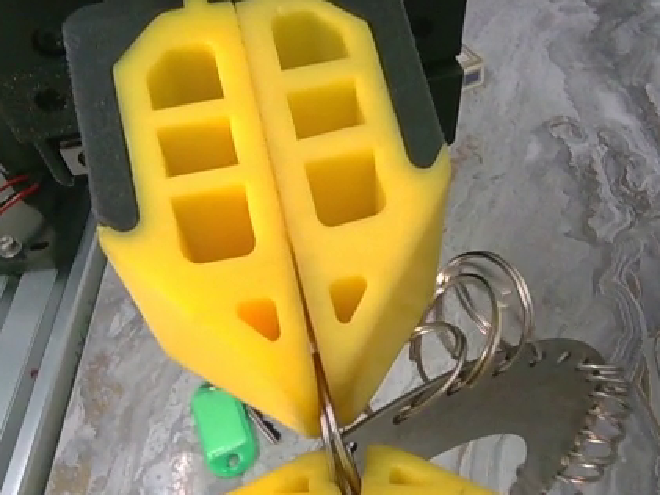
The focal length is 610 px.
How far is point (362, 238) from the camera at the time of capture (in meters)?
0.084

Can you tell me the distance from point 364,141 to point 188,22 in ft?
0.109

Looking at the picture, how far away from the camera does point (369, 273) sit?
0.082 metres

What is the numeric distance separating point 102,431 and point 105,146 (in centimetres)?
22.8

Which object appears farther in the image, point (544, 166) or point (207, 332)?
point (544, 166)

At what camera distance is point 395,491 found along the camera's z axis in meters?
0.077

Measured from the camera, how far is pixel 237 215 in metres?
0.088

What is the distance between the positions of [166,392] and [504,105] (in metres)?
0.269

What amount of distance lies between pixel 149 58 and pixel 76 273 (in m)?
0.288

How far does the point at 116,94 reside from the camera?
0.090m

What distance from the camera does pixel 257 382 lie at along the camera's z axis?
8.2cm

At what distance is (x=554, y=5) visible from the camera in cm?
46.5

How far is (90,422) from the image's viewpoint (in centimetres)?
28.4

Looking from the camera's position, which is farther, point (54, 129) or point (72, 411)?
point (72, 411)

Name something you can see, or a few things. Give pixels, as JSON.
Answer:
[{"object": "keyring", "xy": [475, 303]}]

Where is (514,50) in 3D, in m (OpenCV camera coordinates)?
(0.132, -0.140, 0.432)

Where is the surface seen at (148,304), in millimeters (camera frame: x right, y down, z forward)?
(-25, 8, 86)

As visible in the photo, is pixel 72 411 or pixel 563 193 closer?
pixel 72 411
